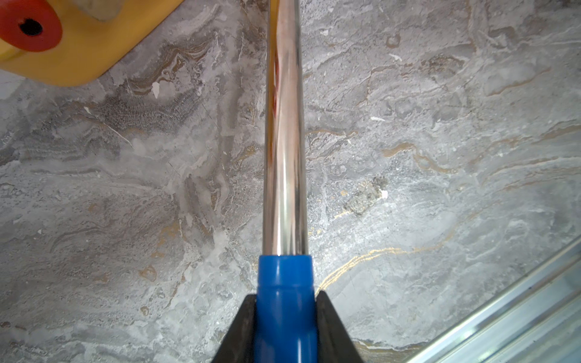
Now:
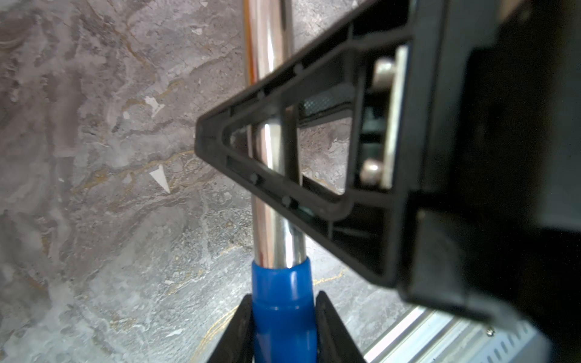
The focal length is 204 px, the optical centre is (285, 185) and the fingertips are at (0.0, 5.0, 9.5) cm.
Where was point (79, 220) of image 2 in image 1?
[235, 184]
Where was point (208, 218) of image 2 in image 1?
[327, 187]
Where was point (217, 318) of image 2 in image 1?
[331, 271]
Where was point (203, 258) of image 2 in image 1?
[322, 220]
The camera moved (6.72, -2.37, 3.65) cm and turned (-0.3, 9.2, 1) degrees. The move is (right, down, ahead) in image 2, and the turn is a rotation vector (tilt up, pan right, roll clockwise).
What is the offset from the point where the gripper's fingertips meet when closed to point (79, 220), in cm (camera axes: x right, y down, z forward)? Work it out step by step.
Match in image 1: (235, 184)
Lens distortion: small
With the camera's turn undone = (235, 184) rotated by (0.3, -9.2, -1) degrees = (199, 184)
Disparity in x = 199 - 79 = 120 px
Pixels from centre = 199 - 285 = -86 px
Depth = (focal length * move right - pixels from centre * move ahead) / disparity = (204 * 6.72 - (-86) * 3.65) / 120 = (1370.88 - (-313.9)) / 120 = 1684.78 / 120 = 14.0 cm
Right of the camera = (x - centre x) * depth / focal length = (79 - 285) * 14.0 / 204 = -14.1 cm
Down from the camera = (y - centre y) * depth / focal length = (220 - 185) * 14.0 / 204 = 2.4 cm
From the fingertips = (right, down, depth) - fingertips = (-14.1, 2.4, 14.0) - (0.0, 5.0, 9.5) = (-14.1, -2.6, 4.5) cm
Would the fingertips close on that exact spot? no
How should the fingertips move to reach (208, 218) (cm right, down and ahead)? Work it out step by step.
Match in image 1: (327, 187)
Lens distortion: small
With the camera's turn undone = (327, 187) rotated by (0.3, -9.2, -1) degrees = (294, 185)
Disparity in x = 294 - 208 = 86 px
Pixels from centre = 294 - 285 = 9 px
Depth = (focal length * move right - pixels from centre * move ahead) / disparity = (204 * 6.72 - 9 * 3.65) / 86 = (1370.88 - 32.85) / 86 = 1338.03 / 86 = 15.6 cm
Right of the camera = (x - centre x) * depth / focal length = (208 - 285) * 15.6 / 204 = -5.9 cm
Down from the camera = (y - centre y) * depth / focal length = (218 - 185) * 15.6 / 204 = 2.5 cm
From the fingertips = (right, down, depth) - fingertips = (-5.9, 2.5, 15.6) - (0.0, 5.0, 9.5) = (-5.9, -2.5, 6.1) cm
Would the fingertips close on that exact spot? no
